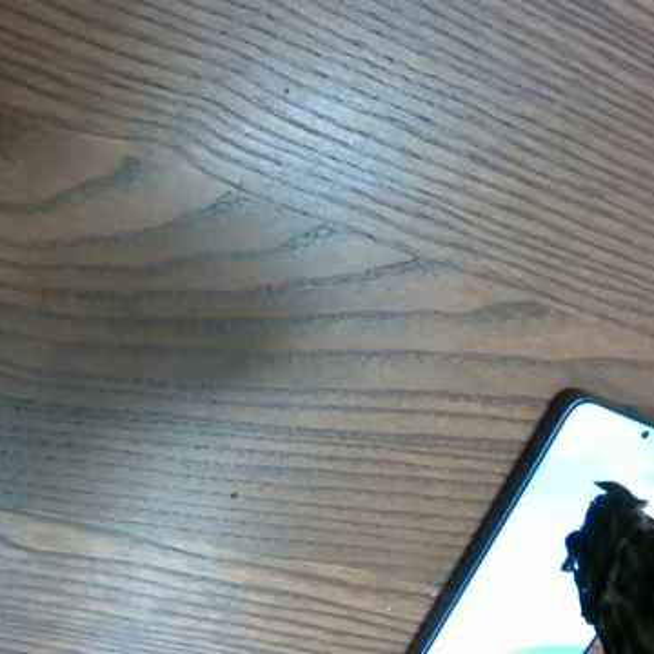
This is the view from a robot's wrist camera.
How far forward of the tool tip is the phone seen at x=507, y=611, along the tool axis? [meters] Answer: 0.095 m in the pointing direction.
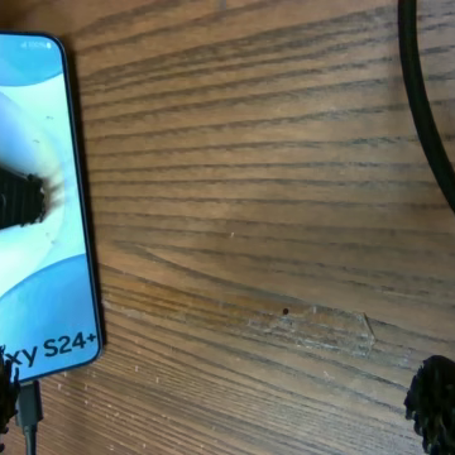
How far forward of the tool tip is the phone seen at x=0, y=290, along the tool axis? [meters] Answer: 0.084 m in the pointing direction.
